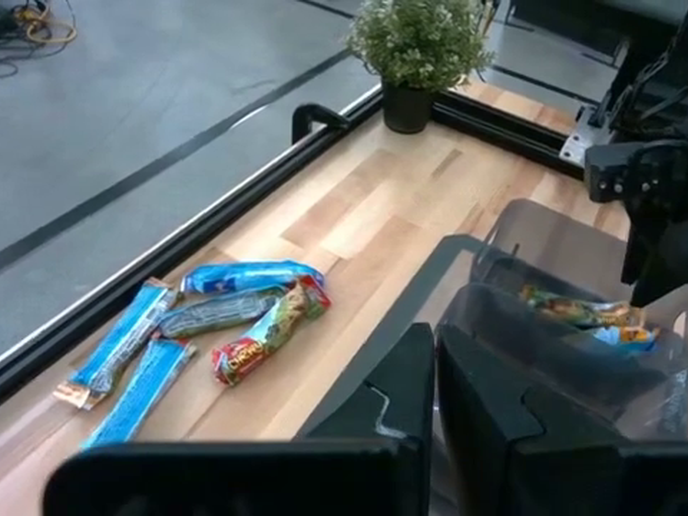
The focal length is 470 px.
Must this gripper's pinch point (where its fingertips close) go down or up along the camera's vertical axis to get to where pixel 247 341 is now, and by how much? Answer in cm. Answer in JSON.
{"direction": "down", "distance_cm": 5.3}

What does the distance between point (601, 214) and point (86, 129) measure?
7.003 feet

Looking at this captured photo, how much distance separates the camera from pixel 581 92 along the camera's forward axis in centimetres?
256.0

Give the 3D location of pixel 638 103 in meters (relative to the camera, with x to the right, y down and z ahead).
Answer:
(0.358, -0.188, 0.529)

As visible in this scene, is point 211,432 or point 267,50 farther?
point 267,50

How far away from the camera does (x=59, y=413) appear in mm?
388

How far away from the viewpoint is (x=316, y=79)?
2497 millimetres

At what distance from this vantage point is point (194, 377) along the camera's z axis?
412mm

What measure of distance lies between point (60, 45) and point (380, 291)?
2.813 metres

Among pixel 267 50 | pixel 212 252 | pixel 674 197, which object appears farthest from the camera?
pixel 267 50

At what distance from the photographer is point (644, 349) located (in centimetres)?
42.1

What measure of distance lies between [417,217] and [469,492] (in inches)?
19.85

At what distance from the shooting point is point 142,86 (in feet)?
7.712

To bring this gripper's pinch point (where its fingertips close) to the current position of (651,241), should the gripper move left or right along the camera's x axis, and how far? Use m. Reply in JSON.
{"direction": "right", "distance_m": 0.222}

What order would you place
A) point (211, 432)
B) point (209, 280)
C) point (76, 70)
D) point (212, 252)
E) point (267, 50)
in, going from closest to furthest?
point (211, 432) → point (209, 280) → point (212, 252) → point (76, 70) → point (267, 50)

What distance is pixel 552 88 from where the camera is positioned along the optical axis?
8.488 ft

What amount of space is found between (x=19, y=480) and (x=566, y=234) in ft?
1.707

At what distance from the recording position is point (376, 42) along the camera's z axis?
0.568 metres

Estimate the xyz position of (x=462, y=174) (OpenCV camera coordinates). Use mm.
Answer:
(163, -115, 626)

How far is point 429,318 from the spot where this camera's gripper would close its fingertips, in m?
0.364

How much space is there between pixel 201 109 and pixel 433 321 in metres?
2.074

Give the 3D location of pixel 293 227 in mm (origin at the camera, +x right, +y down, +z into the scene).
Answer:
(-57, -35, 544)

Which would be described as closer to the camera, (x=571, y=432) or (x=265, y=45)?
(x=571, y=432)

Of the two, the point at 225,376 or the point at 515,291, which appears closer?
the point at 225,376

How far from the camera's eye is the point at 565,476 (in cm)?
4.2

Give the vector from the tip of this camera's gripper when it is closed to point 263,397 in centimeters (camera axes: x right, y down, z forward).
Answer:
(-8.9, 9.9, 29.4)

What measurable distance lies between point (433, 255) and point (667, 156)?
257 mm
